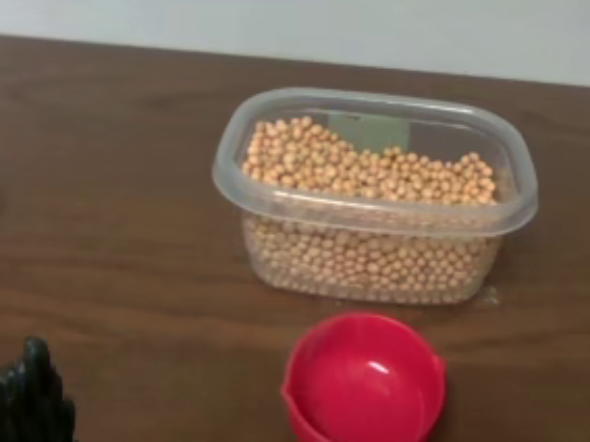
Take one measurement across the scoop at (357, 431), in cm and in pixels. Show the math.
Physical span ≈ 5.1 cm
Endpoints: (296, 431), (428, 431)
Span in pixels = 428 - 296 = 132 px
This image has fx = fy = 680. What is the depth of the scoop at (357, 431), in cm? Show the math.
Depth = focal length × physical span / span in pixels = 680 × 5.1 / 132 = 26.3 cm
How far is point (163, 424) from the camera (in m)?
0.278
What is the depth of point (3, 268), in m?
0.347
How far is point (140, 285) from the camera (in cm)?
34.7
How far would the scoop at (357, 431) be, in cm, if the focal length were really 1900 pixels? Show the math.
Depth = focal length × physical span / span in pixels = 1900 × 5.1 / 132 = 73.4 cm
